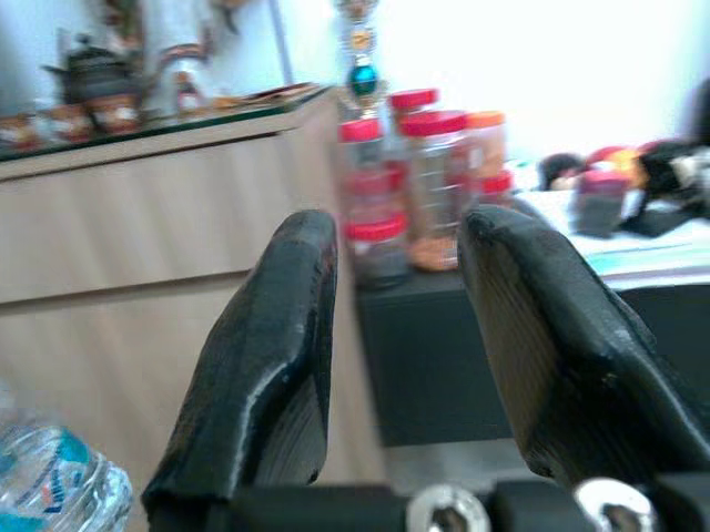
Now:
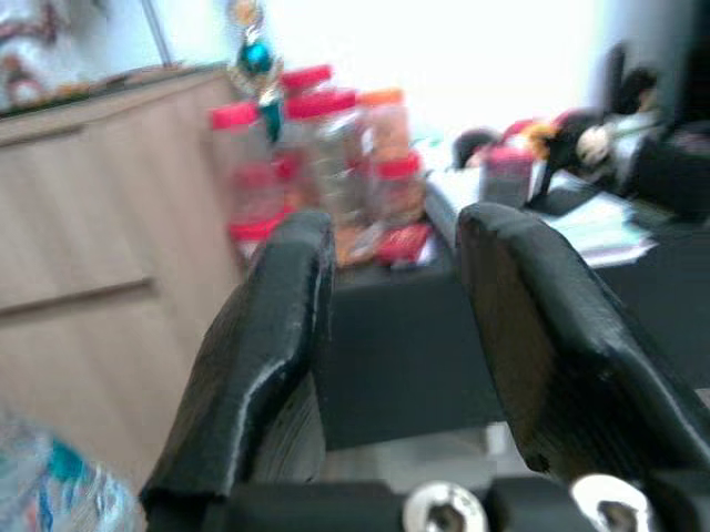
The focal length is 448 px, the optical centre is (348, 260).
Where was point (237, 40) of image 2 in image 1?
[349, 63]
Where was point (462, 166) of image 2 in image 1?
[547, 187]
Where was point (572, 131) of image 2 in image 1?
[659, 159]
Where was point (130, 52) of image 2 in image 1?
[257, 72]
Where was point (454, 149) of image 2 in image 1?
[541, 170]
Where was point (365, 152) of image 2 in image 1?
[463, 169]
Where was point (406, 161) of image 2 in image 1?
[499, 179]
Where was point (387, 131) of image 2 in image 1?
[485, 151]
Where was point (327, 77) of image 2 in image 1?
[433, 99]
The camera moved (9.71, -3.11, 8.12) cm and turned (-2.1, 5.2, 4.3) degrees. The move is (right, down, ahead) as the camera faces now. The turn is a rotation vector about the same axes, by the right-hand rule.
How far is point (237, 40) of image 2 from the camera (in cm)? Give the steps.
Match in image 1: (349, 63)
Lens distortion: small
Without the rotation = (349, 63) rotated by (2.1, -5.2, -4.3) degrees = (292, 44)
Disparity in x = 292 - 237 = 55 px
Pixels from centre = 292 - 348 = -56 px
Depth = (focal length * move right - pixels from centre * move ahead) / disparity = (448 * 9.71 - (-56) * 8.12) / 55 = (4350.08 - (-454.72)) / 55 = 4804.8 / 55 = 87.4 cm
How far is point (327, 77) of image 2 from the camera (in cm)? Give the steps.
Match in image 1: (433, 99)
Lens distortion: small
Without the rotation = (433, 99) rotated by (2.1, -5.2, -4.3) degrees = (380, 78)
Disparity in x = 380 - 327 = 53 px
Pixels from centre = 380 - 348 = 32 px
Depth = (focal length * move right - pixels from centre * move ahead) / disparity = (448 * 9.71 - 32 * 8.12) / 53 = (4350.08 - 259.84) / 53 = 4090.24 / 53 = 77.2 cm
